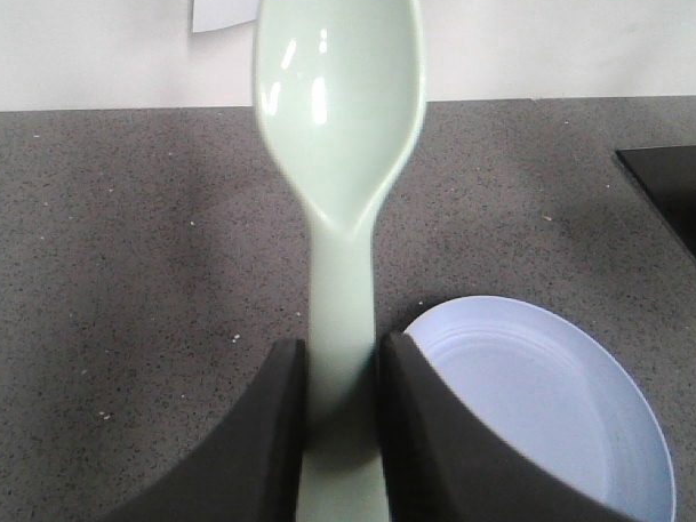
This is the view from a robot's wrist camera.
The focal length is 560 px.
Between the spot at pixel x=391, y=154 and the spot at pixel x=461, y=390, the more distant from the lens is the spot at pixel x=461, y=390.
The distance from the camera to the spot at pixel x=415, y=473 is 7.1 cm.
The z-distance from the camera to the spot at pixel x=7, y=201 is 46.3 cm.
From the lens, the spot at pixel x=338, y=307 is about 11.6 cm away.
The estimated depth of the spot at pixel x=404, y=75 from the camera is 13.2 cm.
